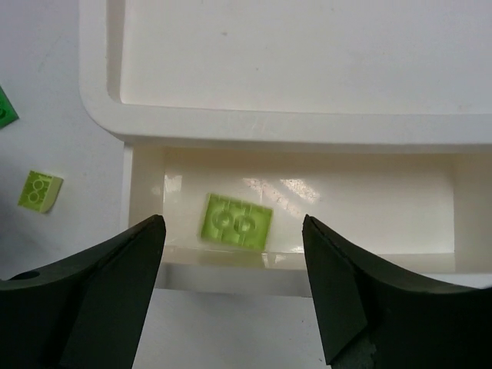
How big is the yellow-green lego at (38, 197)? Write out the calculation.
Physical span ≈ 4.7 cm
Edge pixels: (34, 210), (46, 174)
Span in pixels = √((46 - 34)² + (210 - 174)²) = 38 px
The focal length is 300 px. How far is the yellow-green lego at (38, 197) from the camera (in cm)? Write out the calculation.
Depth = focal length × physical span / span in pixels = 300 × 4.7 / 38 = 37.1 cm
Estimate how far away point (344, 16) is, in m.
0.160
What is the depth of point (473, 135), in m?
0.147
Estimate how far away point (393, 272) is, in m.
0.082
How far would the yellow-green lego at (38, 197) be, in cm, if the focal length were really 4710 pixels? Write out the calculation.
Depth = focal length × physical span / span in pixels = 4710 × 4.7 / 38 = 582.6 cm
